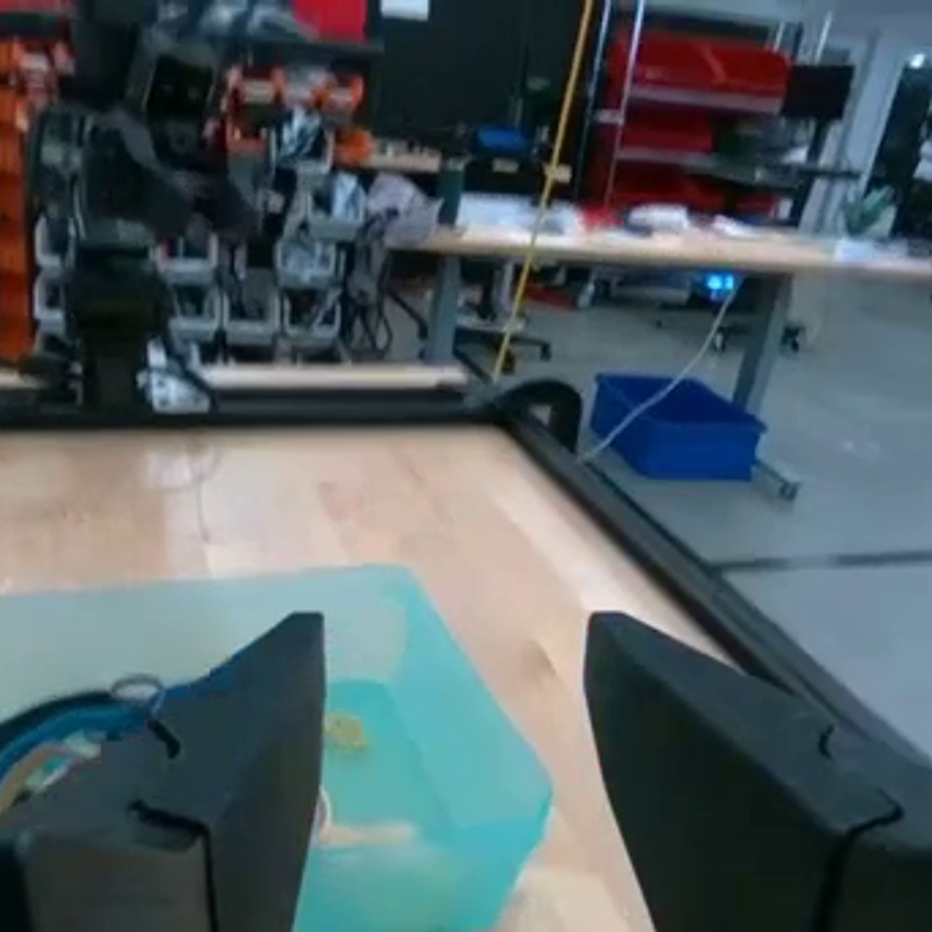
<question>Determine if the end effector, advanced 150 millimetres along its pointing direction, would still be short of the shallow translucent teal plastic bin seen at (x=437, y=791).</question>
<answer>Yes</answer>
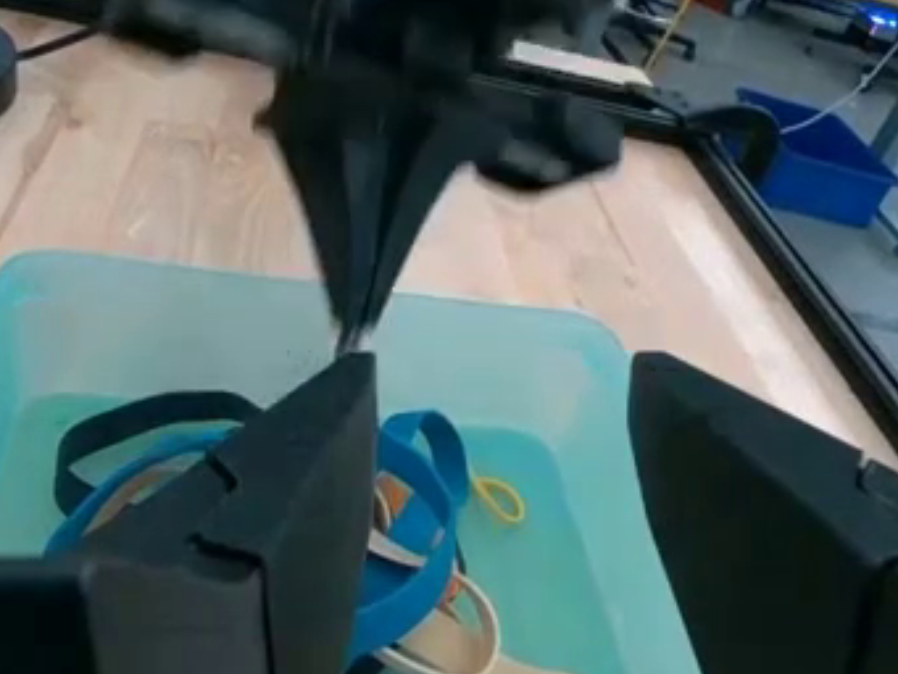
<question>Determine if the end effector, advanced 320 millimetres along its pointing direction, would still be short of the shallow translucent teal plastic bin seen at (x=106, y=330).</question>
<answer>No</answer>
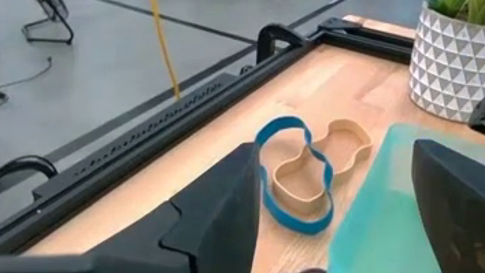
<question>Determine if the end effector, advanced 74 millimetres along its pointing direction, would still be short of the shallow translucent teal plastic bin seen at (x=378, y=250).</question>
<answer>Yes</answer>
